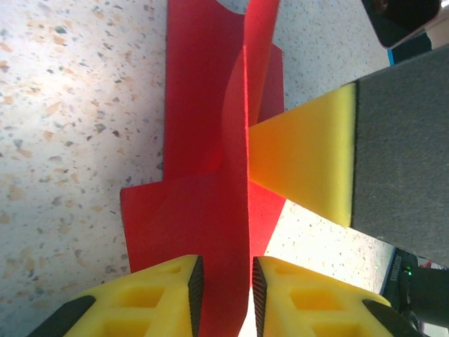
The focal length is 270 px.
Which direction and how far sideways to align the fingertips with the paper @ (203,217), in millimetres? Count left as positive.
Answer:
+9
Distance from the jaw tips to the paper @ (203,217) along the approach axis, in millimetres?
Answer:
9
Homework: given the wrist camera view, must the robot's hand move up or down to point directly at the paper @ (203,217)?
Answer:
up
